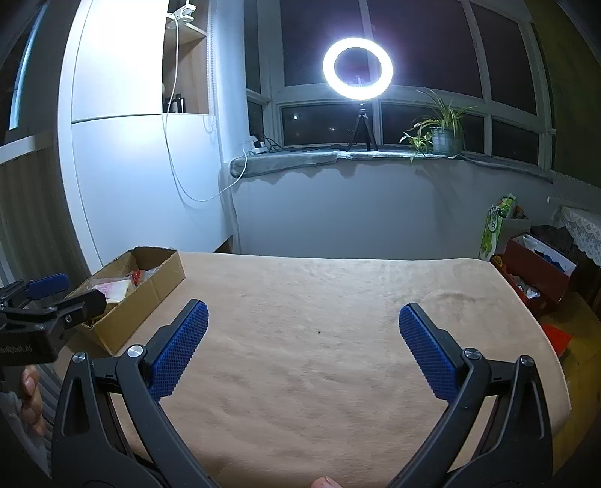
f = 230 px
Please estimate how far the spot at pixel x=335, y=152 lies from the spot at pixel x=279, y=73. Report lengths in m.
approximately 1.019 m
I need to know which is nearer the camera, the spot at pixel x=131, y=170 or the spot at pixel x=335, y=152.
the spot at pixel x=131, y=170
What's the camera depth reading for the spot at pixel x=323, y=213? Report lengths in m.
approximately 0.872 m
distance the spot at pixel x=131, y=170 and the spot at pixel x=323, y=213
Report lengths in m.
approximately 0.667 m
